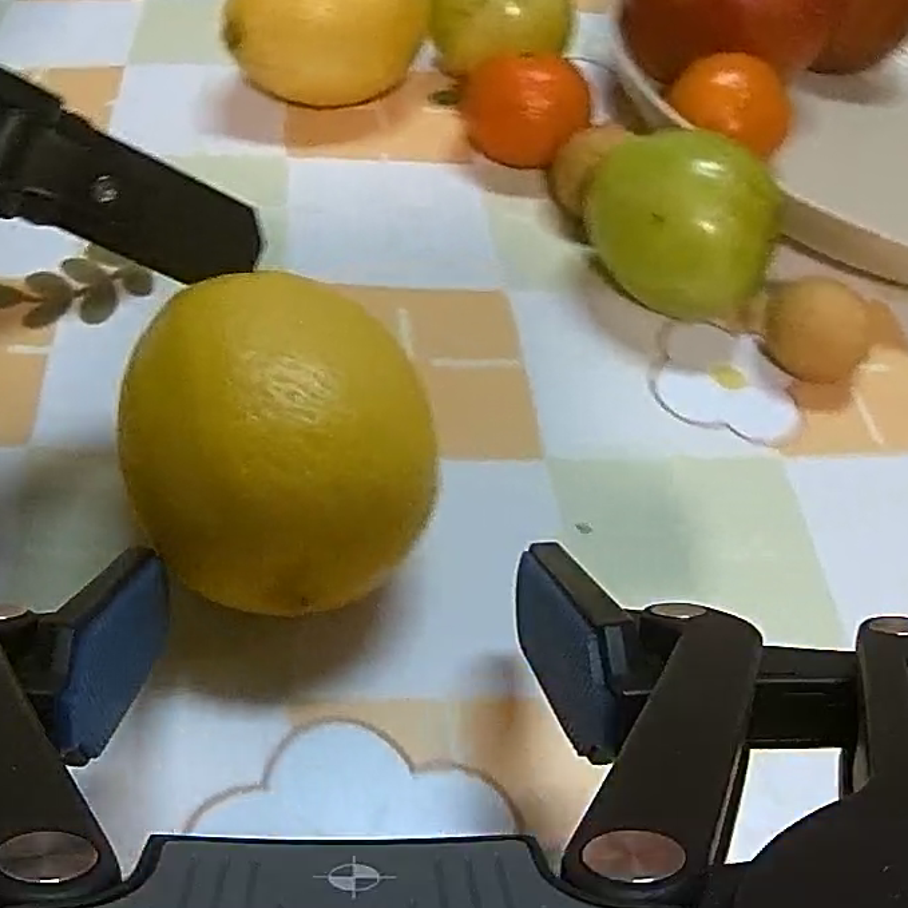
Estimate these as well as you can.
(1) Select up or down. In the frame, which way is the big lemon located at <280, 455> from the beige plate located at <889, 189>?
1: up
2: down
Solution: 2: down
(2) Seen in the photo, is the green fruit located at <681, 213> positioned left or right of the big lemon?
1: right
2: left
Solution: 1: right
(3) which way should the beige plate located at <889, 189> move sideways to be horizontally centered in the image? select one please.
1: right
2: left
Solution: 2: left
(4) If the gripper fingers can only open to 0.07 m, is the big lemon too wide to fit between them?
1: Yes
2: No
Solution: 2: No
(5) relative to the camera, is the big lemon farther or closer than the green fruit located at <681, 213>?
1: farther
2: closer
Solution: 2: closer
